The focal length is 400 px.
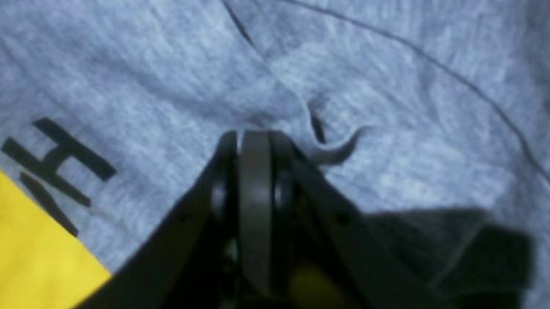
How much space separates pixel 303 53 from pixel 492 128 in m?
0.061

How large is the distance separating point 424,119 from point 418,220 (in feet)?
0.106

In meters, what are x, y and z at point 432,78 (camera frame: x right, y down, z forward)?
(0.048, -0.023, 0.125)

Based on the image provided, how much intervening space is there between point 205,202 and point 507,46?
0.325 ft

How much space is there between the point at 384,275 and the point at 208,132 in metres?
0.078

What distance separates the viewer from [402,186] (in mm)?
109

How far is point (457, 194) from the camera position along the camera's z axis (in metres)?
0.106

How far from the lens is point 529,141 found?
11.5cm

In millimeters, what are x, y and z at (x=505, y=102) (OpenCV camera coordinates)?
(67, -15, 120)

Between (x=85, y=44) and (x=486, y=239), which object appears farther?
(x=85, y=44)

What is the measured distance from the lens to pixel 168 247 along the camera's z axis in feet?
0.241

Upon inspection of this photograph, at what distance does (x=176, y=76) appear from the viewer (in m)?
0.137

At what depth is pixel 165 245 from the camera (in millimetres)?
74

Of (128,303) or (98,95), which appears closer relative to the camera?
(128,303)

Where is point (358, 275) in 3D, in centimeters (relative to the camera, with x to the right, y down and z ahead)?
(1.4, 2.1, 6.8)

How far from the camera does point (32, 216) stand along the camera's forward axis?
148 mm

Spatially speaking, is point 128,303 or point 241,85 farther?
point 241,85

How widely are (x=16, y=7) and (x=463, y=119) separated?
162 millimetres

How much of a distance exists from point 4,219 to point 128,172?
65 mm

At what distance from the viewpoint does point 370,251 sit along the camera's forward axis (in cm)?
7.4

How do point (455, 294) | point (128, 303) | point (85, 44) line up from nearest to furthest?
point (128, 303), point (455, 294), point (85, 44)

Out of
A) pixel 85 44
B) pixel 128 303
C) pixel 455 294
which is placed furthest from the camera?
pixel 85 44

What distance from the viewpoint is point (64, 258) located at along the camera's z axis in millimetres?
144
